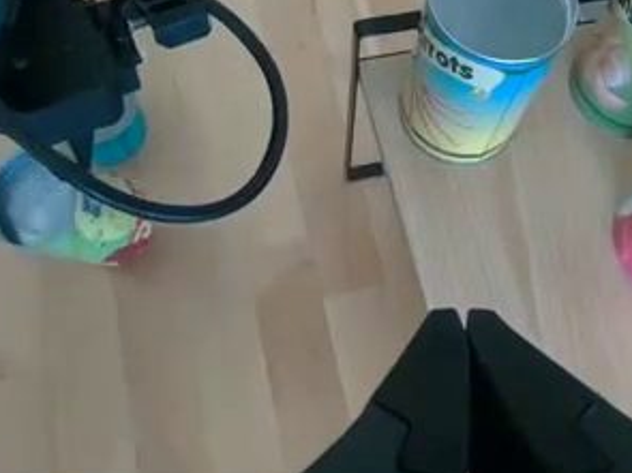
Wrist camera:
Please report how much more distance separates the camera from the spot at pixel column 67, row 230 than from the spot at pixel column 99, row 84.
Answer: 12.7 centimetres.
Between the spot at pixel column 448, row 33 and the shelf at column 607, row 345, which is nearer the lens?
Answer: The spot at pixel column 448, row 33.
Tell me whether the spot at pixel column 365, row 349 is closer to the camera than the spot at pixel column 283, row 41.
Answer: Yep.
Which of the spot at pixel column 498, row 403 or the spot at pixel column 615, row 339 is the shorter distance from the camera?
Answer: The spot at pixel column 498, row 403.
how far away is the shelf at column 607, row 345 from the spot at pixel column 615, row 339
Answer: 0.6 centimetres.
